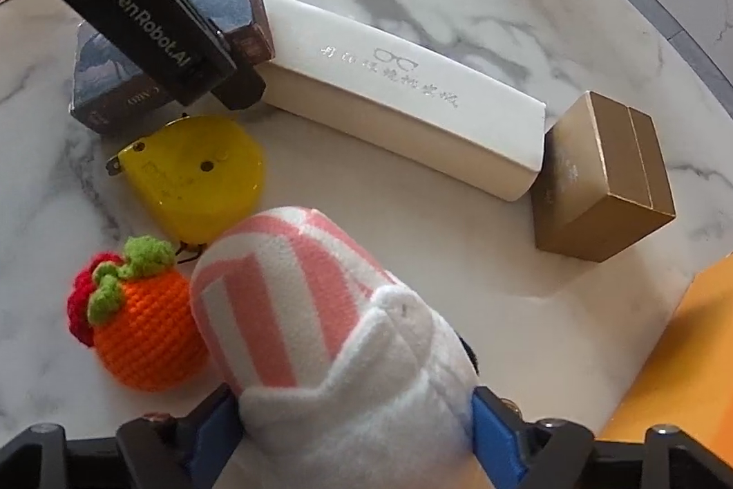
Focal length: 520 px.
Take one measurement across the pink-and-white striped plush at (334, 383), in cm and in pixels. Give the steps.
Real size: about 5.6 cm
Opposite edges: (241, 419), (458, 337)
Apparent size = sqrt((458 - 241)^2 + (419 - 337)^2) = 232 px
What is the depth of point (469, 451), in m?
0.118
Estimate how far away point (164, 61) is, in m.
0.127
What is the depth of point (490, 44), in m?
0.289
